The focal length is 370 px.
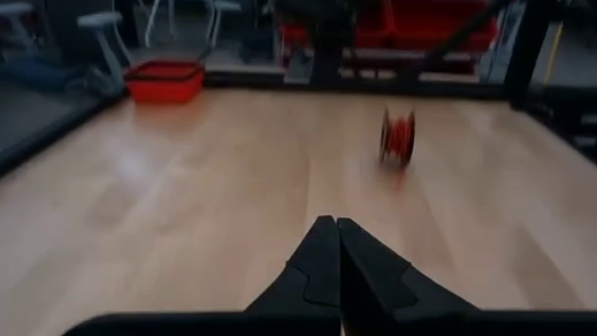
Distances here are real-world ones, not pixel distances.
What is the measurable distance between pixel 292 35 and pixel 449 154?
150.3 centimetres

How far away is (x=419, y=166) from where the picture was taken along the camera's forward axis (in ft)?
1.536

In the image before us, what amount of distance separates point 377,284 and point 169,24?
5.279m

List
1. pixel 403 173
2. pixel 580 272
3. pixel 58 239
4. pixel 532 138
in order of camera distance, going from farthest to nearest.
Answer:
pixel 532 138, pixel 403 173, pixel 58 239, pixel 580 272

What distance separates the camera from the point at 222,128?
562 millimetres

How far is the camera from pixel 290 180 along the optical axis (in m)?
0.432

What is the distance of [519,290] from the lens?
285 mm

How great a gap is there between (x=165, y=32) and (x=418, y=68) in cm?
472.2

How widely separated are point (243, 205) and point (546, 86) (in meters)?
0.677

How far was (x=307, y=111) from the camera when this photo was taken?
0.638m

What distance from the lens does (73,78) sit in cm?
180.6

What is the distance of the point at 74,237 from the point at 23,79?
1.946 meters

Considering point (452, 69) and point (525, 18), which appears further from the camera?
point (452, 69)

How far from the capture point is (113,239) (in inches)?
13.09

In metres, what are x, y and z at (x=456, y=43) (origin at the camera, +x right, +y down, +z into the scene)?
(0.286, -0.226, 0.668)

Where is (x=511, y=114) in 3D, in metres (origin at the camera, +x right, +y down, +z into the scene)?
(0.378, -0.095, 0.650)

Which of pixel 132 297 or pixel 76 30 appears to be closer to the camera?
pixel 132 297

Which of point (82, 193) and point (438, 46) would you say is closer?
point (82, 193)

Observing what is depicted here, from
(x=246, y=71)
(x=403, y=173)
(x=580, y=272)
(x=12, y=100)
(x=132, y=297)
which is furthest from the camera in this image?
(x=12, y=100)

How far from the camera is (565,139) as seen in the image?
549 mm

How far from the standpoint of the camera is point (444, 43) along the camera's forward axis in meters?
0.674

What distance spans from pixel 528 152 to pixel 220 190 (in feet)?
1.393

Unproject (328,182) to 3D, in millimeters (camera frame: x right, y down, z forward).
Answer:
(34, 17, 428)
